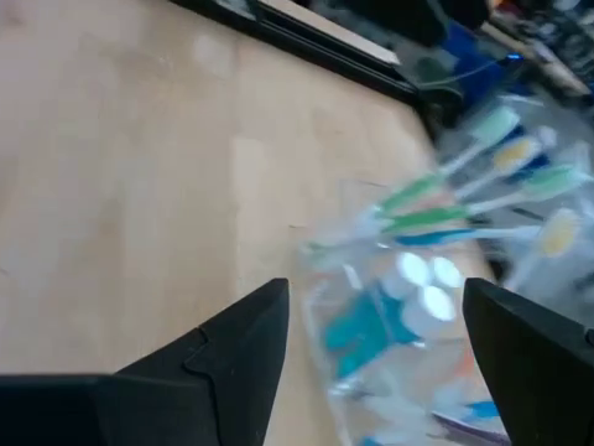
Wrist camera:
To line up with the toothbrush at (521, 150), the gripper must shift right.
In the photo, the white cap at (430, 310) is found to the right of the gripper.
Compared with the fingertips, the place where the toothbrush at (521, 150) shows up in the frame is higher.
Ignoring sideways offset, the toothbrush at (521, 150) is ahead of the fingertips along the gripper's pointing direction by 160 mm.
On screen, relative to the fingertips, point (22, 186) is higher.
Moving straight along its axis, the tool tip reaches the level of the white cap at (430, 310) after 95 mm.
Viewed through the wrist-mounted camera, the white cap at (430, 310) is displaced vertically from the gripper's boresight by 67 mm down.
